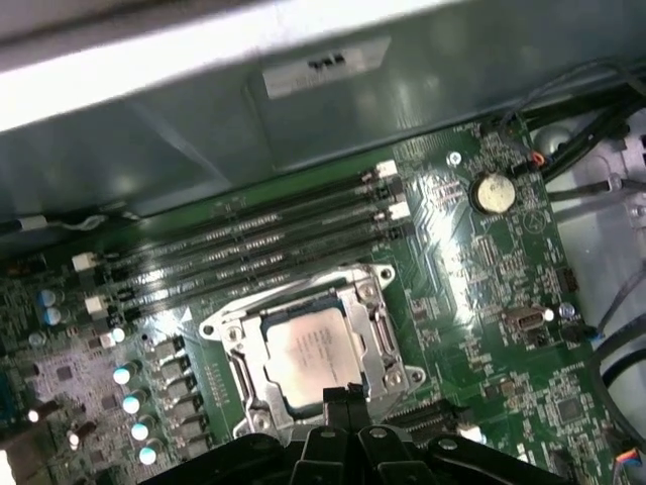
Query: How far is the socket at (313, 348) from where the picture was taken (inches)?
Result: 7.8 in
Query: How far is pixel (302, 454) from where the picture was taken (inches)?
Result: 3.9 in
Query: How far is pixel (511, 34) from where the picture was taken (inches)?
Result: 4.4 in
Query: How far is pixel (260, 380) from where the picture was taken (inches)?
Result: 7.8 in
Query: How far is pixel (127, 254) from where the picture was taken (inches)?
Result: 7.7 in
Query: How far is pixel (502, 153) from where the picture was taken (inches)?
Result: 8.3 in
